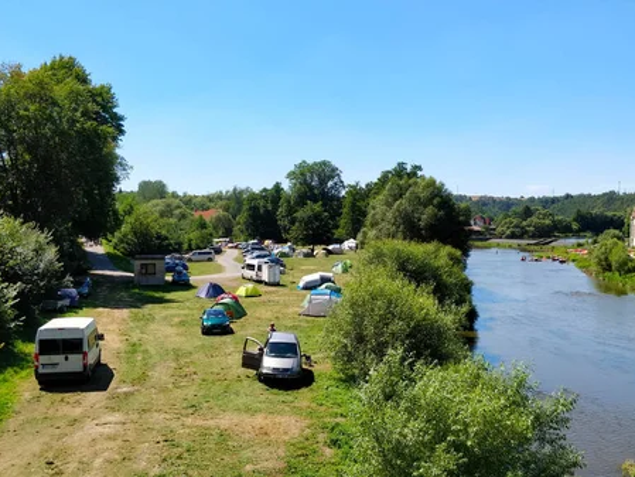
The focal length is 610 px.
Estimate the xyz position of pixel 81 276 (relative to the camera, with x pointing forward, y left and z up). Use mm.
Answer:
(45524, 17292, -2809)

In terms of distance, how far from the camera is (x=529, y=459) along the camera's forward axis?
10397 millimetres

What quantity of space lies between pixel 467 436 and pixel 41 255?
25.3 meters

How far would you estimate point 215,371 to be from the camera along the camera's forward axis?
21052mm

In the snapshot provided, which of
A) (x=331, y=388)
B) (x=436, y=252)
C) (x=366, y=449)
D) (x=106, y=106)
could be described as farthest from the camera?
(x=106, y=106)

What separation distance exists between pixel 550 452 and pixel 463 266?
151 feet

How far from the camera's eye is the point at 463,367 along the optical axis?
41.8 feet

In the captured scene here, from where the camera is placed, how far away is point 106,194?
46.6 metres

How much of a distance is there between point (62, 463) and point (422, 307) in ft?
38.9

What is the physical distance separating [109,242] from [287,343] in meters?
63.4

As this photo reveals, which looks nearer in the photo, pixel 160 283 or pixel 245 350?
pixel 245 350

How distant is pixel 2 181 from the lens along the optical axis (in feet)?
129

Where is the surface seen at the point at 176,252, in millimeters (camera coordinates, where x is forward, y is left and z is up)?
(79376, 18192, -1836)

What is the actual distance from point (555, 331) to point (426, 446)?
31.2 meters

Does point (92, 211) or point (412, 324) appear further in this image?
point (92, 211)

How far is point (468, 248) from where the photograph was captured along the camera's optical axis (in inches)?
2545

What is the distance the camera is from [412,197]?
57370 millimetres

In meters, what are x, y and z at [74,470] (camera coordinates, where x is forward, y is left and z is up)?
(12.90, 5.04, -4.82)

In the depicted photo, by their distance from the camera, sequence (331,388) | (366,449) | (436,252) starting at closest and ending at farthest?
(366,449), (331,388), (436,252)

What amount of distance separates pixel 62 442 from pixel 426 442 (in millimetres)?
9083

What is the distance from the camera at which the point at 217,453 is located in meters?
14.0

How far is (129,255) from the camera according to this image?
7379cm

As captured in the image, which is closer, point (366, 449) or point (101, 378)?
point (366, 449)
